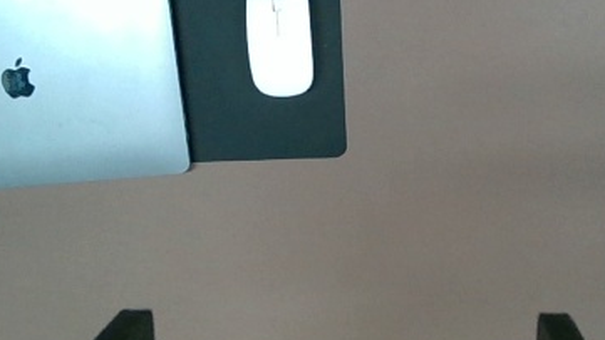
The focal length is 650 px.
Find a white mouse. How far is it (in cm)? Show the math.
Pixel: (277, 0)
Edge pixels: (246, 37), (310, 32)
Size in the image = √((310 − 246)² + (37 − 32)²) = 64 px
Actual size ≈ 5.9 cm
Depth = focal length × actual size ÷ size in the image = 650 × 5.9 ÷ 64 = 59.9 cm
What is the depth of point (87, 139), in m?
0.615
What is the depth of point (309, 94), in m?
0.619
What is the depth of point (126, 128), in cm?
61.4
